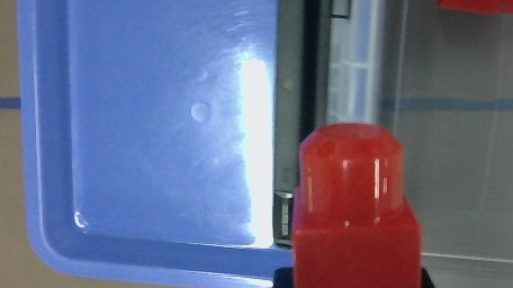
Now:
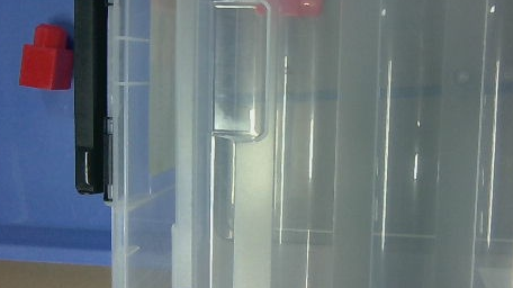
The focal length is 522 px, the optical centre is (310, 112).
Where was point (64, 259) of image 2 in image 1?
[193, 280]
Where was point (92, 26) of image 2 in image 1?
[301, 39]
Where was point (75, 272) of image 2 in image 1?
out of view
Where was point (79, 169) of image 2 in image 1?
[275, 218]
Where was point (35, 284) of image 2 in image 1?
out of view
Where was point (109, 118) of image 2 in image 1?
hidden
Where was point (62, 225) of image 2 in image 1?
[185, 239]
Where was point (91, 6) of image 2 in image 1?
[300, 12]
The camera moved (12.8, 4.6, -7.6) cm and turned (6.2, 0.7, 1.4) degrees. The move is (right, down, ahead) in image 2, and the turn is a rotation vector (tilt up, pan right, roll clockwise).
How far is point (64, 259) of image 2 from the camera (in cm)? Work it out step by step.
Same point in image 1: (193, 280)
Lens distortion: small
Corrected for the turn = (193, 280) rotated by (-6.2, -0.7, -1.4) degrees = (186, 349)
Shift in x = 186 − 64 = 122 px
Pixels from centre = 186 − 310 = -124 px
Depth = (focal length × move right − pixels from centre × move ahead) ÷ shift = (522 × 12.8 − (-124) × (-7.6)) ÷ 122 = (6681.6 − 942.4) ÷ 122 = 5739.2 ÷ 122 = 47.0 cm
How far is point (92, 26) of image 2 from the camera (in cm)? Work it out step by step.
Same point in image 1: (301, 39)
Lens distortion: small
Corrected for the turn = (301, 39) rotated by (-6.2, -0.7, -1.4) degrees = (294, 96)
Shift in x = 294 − 92 = 202 px
Pixels from centre = 294 − 310 = -16 px
Depth = (focal length × move right − pixels from centre × move ahead) ÷ shift = (522 × 12.8 − (-16) × (-7.6)) ÷ 202 = (6681.6 − 121.6) ÷ 202 = 6560 ÷ 202 = 32.5 cm
